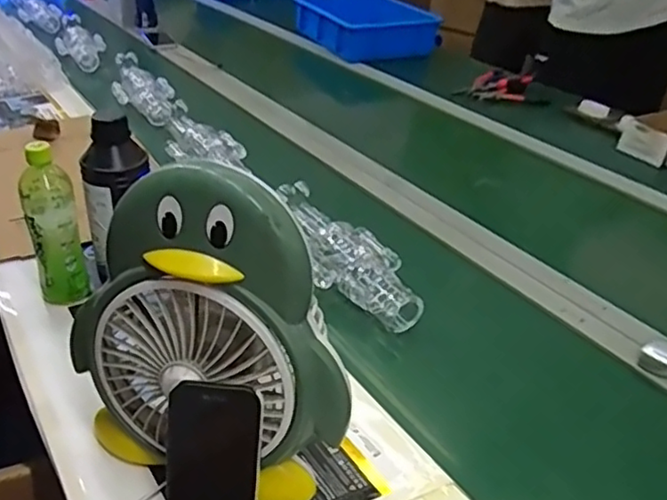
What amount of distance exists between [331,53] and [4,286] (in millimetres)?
1204

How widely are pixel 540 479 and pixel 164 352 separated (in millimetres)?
661

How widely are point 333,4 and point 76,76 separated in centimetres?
75.5

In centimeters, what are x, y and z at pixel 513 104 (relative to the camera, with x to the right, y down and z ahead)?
(39.4, -31.9, 163.7)

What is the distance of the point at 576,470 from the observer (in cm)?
90.8

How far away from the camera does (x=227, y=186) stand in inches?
18.31

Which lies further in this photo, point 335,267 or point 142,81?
point 142,81

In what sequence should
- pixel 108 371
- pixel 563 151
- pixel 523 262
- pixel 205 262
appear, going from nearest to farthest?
pixel 205 262 → pixel 108 371 → pixel 523 262 → pixel 563 151

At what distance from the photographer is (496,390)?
37.22 inches

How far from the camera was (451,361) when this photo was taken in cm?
98.9

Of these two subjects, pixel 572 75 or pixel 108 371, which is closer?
pixel 108 371

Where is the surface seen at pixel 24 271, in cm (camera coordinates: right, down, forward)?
(-45.6, 2.8, 88.6)

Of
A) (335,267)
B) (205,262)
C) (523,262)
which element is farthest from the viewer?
(523,262)

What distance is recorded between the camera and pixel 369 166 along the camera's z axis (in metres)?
1.226

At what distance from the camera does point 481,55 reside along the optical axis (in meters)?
2.418

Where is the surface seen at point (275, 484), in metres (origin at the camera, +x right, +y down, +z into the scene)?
(-0.052, 0.212, 0.557)

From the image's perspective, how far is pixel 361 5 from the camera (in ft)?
6.469

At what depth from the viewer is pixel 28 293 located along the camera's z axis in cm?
88.3

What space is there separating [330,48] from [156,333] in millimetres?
1471

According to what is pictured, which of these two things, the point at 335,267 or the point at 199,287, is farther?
the point at 335,267

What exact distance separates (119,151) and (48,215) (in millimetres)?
120

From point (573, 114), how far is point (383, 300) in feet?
3.026

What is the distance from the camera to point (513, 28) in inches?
89.95
